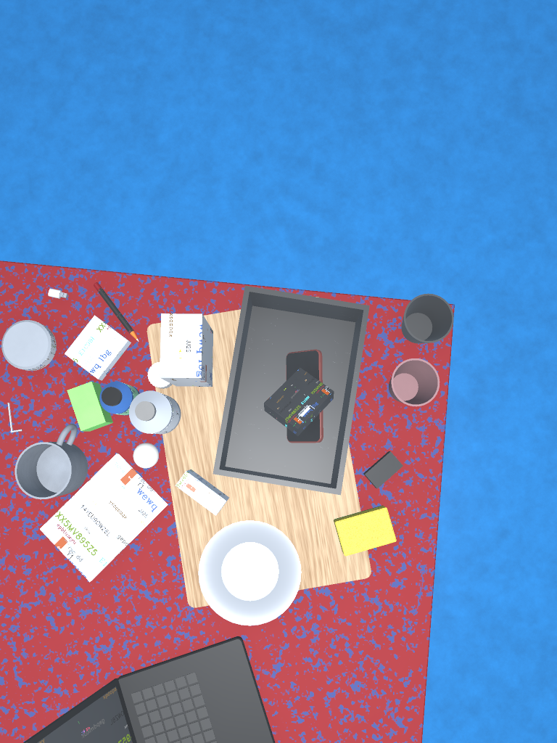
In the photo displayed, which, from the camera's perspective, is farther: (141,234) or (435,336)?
(141,234)

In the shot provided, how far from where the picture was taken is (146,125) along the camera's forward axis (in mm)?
2216

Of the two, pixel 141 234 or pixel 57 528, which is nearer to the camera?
pixel 57 528

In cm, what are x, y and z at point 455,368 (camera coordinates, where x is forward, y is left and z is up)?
(213.7, -54.5, 0.8)

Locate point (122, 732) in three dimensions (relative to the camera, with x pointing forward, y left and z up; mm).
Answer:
(1119, 252, -581)

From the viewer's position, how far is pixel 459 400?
2128mm

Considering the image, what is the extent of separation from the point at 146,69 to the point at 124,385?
149.7 centimetres

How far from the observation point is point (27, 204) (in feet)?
7.19

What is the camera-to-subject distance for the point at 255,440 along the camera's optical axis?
3.920 feet

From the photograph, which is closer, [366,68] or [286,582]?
[286,582]

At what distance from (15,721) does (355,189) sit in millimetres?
1696

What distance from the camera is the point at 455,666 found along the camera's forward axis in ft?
6.73

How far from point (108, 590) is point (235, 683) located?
10.30 inches

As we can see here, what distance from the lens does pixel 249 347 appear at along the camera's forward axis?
121.1 centimetres

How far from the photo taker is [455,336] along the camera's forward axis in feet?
7.04

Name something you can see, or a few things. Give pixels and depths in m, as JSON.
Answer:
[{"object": "box", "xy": [202, 491], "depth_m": 1.124}, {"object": "plate", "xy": [249, 572], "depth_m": 1.172}]

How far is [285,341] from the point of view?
1.21 meters

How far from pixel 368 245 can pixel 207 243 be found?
1.648ft
